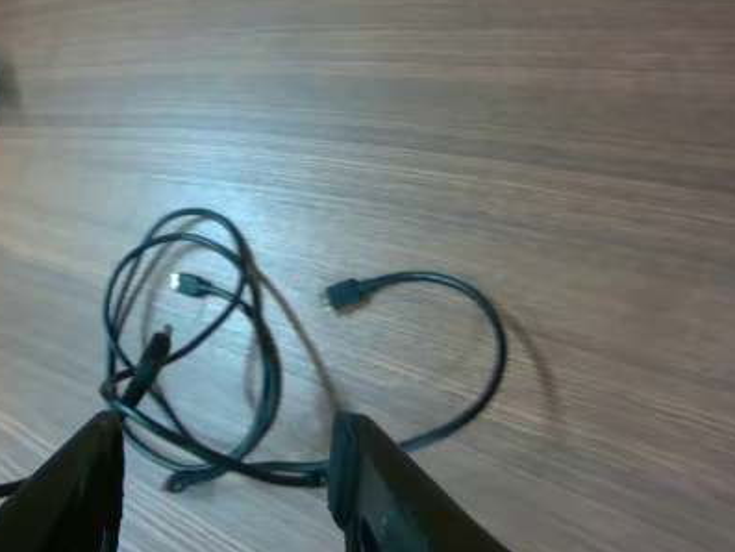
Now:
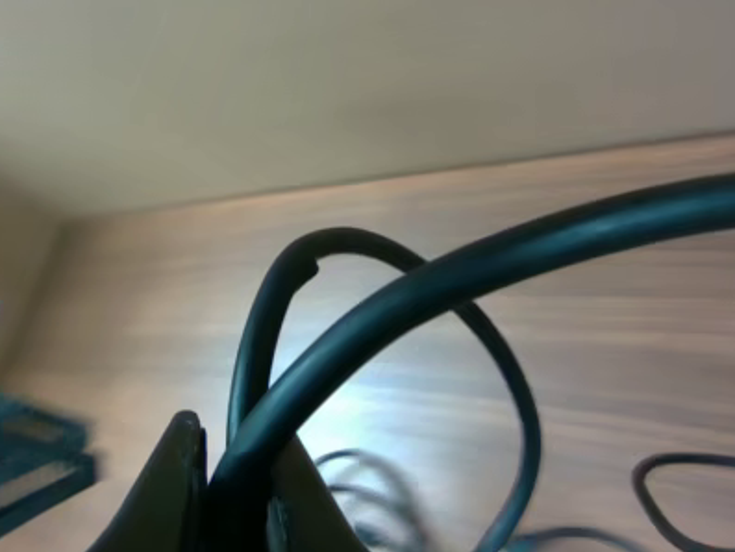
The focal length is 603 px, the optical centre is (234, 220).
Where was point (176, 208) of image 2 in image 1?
out of view
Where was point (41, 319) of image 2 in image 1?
out of view
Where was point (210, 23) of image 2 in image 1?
out of view
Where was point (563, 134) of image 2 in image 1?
out of view
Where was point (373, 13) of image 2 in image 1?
out of view
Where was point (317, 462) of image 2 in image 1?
[161, 211]
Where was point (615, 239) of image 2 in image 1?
on the gripper
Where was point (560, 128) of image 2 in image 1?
out of view
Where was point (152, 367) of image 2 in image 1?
out of view
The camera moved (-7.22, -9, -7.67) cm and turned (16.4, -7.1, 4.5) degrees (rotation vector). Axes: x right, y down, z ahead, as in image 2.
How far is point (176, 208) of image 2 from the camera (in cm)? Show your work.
Same point in image 1: out of view, so can't triangulate
Estimated depth ≈ 90.9 cm
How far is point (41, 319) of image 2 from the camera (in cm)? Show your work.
Same point in image 1: out of view, so can't triangulate
Estimated depth ≈ 100.9 cm
